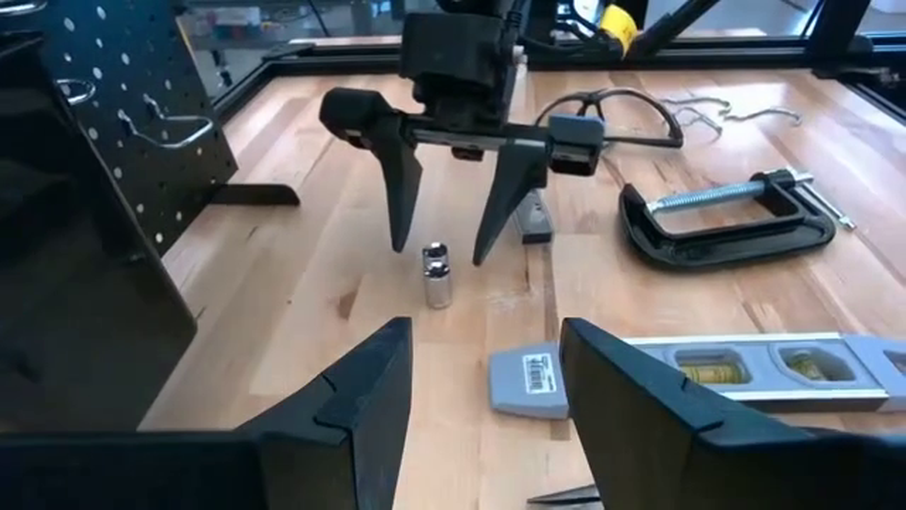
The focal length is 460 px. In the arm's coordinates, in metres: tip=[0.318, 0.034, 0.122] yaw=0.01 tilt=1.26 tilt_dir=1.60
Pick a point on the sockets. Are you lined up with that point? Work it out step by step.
Sockets: at (438, 276)
Spot straight below the gripper: below the picture
Offset right in the picture: about -0.029 m
Offset up in the picture: about 0.144 m
Picture right, in the arm's axes = (cos(yaw), sin(yaw)) = (cos(0.01), sin(0.01)) = (1.000, 0.010)
Picture up, in the arm's axes = (-sin(yaw), cos(yaw)) = (-0.010, 1.000)
Move = offset right * picture right + offset up * picture up = -0.029 * (1.000, 0.010) + 0.144 * (-0.010, 1.000) = (-0.030, 0.144) m
New position = tip + move = (0.318, 0.034) + (-0.030, 0.144) = (0.288, 0.178) m
Distance to move = sqrt((-0.030)^2 + 0.144^2) = 0.147 m
Lined up (within 0.02 m)? 0.147 >= 0.02, so no
